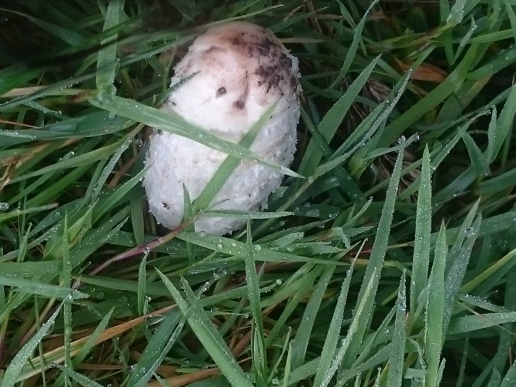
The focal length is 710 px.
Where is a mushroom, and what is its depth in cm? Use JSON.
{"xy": [226, 113], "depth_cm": 25.4}
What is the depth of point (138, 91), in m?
0.302
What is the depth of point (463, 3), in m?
0.290
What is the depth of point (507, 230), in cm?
30.1
